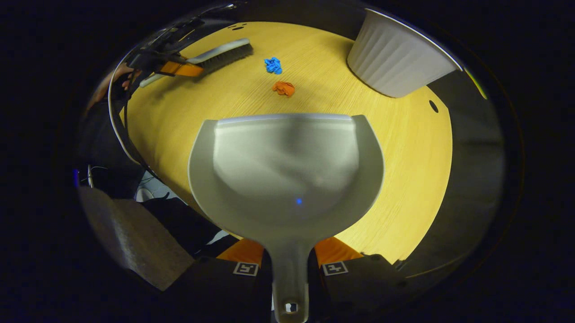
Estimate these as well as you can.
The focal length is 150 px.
> Is the spot at (299, 146) nearer to the point the photo was taken from than the spot at (358, 70)? Return JSON.
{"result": true}
> Depth of the spot at (329, 198) from the viewer (meters)? Return JSON.
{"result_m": 0.153}
> Camera-to-spot at (356, 176) range (meters)? Return JSON.
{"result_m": 0.156}
> depth of the spot at (175, 141)
Use meters. Return JSON.
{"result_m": 0.217}
> Which object has the greater depth, the spot at (357, 236) or the spot at (320, 226)? Return JSON.
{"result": "spot at (357, 236)"}
> Straight-line distance, the spot at (357, 236) to the spot at (356, 176) (meters)? Return JSON.
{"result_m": 0.149}
